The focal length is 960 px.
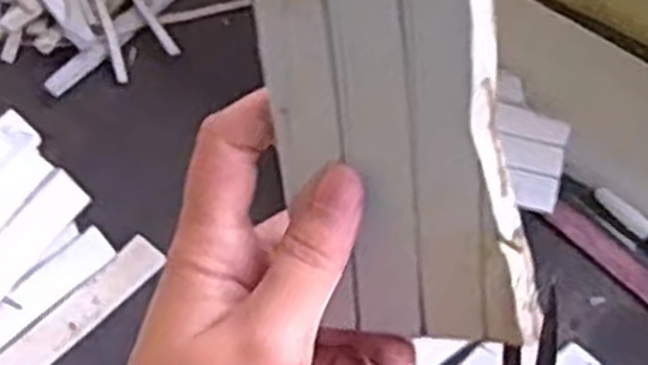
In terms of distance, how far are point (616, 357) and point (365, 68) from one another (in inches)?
11.62

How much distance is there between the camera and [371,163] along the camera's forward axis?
266 millimetres

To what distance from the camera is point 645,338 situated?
19.43 inches

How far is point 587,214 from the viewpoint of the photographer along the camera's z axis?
0.528 meters

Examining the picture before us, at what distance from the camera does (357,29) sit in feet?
0.824

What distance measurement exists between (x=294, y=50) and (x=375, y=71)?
2.3cm

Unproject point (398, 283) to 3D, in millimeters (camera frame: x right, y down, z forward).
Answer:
(22, 29, 277)

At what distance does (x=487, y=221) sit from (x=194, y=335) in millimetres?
85

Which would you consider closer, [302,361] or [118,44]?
[302,361]

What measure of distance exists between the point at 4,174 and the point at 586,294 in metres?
0.306

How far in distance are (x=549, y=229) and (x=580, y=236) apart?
0.058 feet

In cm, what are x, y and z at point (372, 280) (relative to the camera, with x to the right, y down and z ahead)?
(1.4, 2.9, 28.0)

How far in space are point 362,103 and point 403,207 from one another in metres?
0.032

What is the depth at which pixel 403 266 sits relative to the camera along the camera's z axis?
27.5 cm

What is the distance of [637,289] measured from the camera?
0.508m

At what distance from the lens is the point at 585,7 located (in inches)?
24.57

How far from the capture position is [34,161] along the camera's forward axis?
19.25 inches

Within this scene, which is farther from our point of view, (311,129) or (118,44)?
(118,44)

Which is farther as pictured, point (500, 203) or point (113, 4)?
point (113, 4)

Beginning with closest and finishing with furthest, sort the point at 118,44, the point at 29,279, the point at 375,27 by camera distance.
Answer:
the point at 375,27
the point at 29,279
the point at 118,44

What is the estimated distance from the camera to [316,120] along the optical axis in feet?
0.875

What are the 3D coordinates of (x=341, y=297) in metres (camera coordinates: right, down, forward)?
(0.005, 0.035, 0.287)

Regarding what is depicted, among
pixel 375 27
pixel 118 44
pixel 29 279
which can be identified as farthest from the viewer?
pixel 118 44
